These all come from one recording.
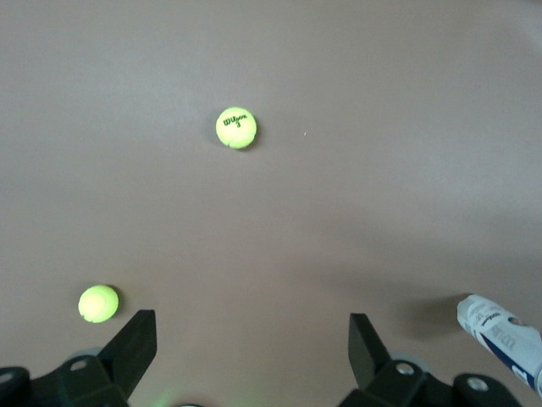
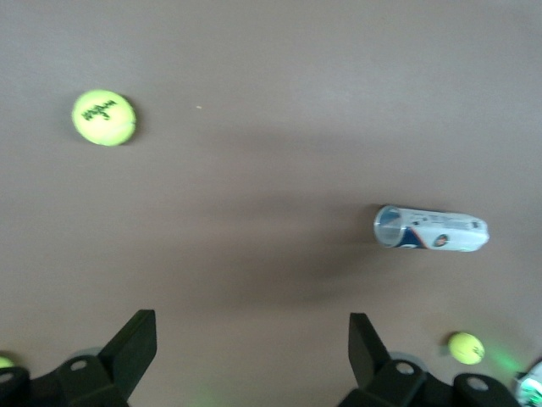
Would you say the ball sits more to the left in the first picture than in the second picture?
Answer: no
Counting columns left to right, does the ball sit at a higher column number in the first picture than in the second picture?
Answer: yes
